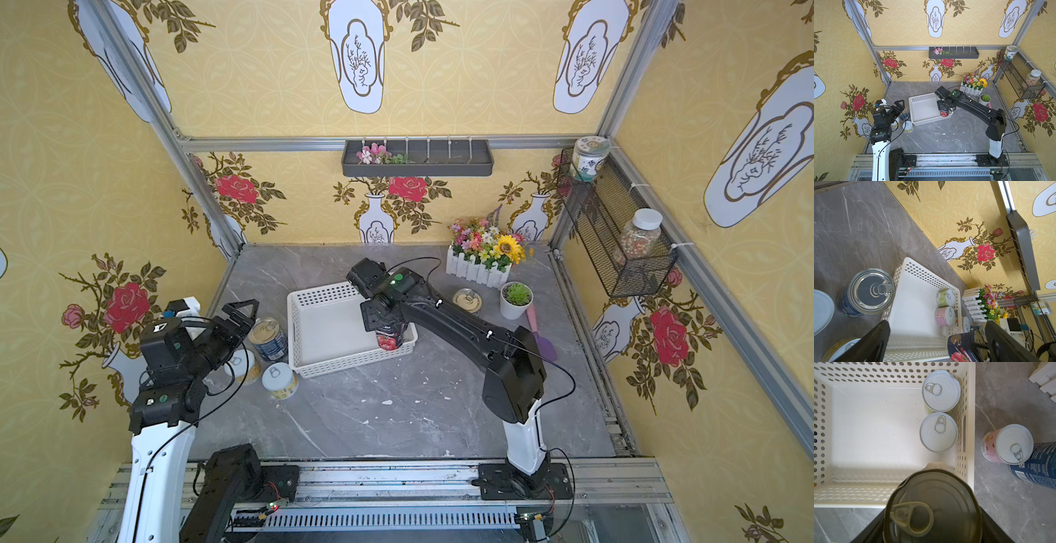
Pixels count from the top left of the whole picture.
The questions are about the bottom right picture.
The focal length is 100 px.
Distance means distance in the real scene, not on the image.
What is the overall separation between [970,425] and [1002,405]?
5.92 inches

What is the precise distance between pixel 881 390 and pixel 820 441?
0.172 m

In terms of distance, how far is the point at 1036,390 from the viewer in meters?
0.275

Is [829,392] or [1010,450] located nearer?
[1010,450]

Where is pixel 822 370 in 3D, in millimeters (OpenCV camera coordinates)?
(-230, -156, 197)

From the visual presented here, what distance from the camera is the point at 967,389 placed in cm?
19.2

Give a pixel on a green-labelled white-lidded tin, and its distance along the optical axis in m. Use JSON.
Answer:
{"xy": [941, 391], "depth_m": 0.199}

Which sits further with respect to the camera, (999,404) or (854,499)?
(999,404)

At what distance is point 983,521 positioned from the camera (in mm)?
76

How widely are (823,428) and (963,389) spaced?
315mm

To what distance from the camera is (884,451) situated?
0.823 ft

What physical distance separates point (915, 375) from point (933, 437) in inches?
5.14

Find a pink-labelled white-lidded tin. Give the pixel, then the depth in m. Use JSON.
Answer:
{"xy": [938, 432], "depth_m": 0.200}

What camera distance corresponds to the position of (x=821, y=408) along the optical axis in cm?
21.3

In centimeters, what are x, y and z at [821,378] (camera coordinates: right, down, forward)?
(-25.1, -15.3, 21.4)

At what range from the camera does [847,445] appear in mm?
246

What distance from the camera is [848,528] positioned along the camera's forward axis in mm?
249

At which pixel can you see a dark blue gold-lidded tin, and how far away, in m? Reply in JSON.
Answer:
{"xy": [1042, 465], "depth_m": 0.185}

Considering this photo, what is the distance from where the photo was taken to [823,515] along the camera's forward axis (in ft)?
0.804

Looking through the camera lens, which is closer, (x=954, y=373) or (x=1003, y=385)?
(x=954, y=373)

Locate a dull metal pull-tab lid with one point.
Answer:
(932,507)
